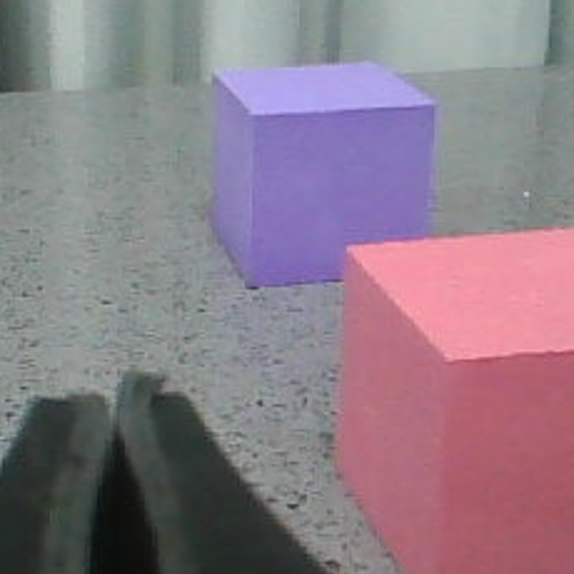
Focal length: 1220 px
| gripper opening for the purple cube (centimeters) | 7 |
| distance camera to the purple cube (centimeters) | 39 |
